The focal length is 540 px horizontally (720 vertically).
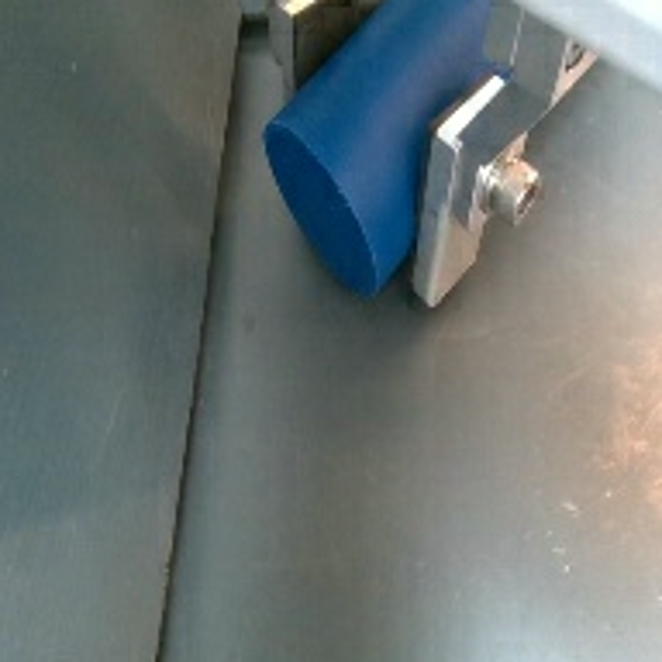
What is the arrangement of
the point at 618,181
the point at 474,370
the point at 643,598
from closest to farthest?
the point at 643,598
the point at 474,370
the point at 618,181

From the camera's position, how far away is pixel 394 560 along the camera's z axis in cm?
11.6

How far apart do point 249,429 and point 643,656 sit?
90mm

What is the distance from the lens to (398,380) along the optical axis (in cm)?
13.6

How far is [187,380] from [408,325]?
0.187 feet

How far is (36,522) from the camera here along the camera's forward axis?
95 mm

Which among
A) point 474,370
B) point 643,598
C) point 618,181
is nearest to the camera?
point 643,598

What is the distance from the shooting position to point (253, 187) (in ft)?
0.555

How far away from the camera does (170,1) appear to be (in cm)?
16.8

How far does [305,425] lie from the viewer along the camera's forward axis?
0.431ft

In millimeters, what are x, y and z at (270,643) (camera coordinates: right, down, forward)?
(-12, 47, 110)

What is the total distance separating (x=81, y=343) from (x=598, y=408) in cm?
11.8

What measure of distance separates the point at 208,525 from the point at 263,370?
0.105 feet

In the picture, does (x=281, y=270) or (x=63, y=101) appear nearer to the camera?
(x=63, y=101)

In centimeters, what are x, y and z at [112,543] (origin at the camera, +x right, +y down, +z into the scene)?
(-4.2, 3.0, 10.4)

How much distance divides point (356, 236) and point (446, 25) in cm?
4.8

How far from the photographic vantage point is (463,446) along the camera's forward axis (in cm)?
12.7

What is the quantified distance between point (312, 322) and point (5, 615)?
0.271 feet

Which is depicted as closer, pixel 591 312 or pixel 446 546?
pixel 446 546

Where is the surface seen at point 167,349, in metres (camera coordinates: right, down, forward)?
(-0.038, 0.003, 0.127)

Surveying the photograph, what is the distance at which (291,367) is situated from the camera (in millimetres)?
139

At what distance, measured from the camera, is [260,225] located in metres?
0.161

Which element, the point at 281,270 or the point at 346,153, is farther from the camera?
the point at 281,270
